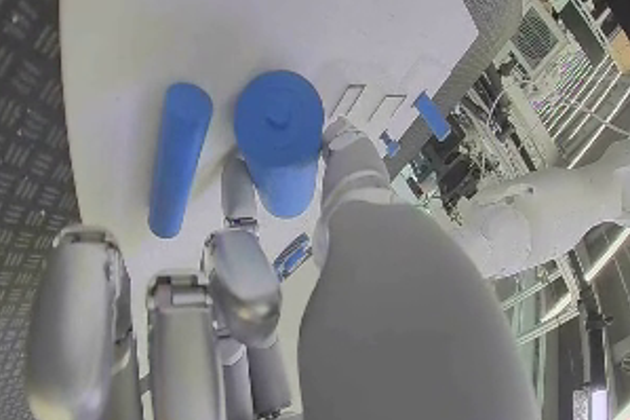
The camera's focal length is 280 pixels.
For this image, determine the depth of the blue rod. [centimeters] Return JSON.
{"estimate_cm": 8.5}
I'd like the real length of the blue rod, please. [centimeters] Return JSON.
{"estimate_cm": 5.2}
